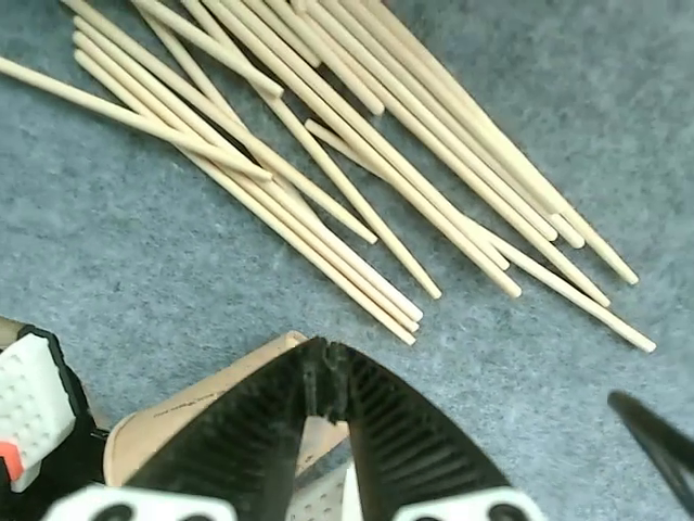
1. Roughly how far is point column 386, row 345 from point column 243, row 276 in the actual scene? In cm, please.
7.7
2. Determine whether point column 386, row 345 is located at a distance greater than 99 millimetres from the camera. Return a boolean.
True
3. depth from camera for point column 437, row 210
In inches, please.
8.4
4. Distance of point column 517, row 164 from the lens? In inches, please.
8.1
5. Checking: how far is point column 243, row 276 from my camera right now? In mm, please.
234
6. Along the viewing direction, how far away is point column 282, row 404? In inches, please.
3.9
